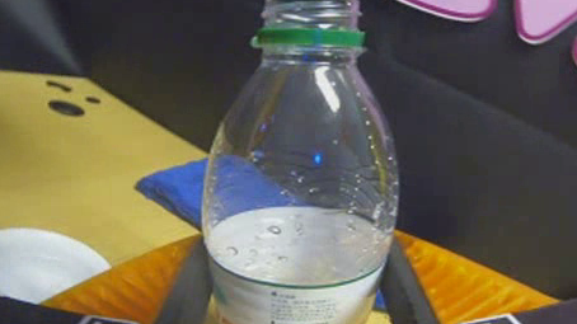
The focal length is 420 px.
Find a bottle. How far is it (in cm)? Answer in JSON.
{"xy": [298, 221], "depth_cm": 11.2}
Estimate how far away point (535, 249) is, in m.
0.484
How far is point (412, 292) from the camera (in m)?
0.106
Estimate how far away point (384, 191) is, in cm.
11.9
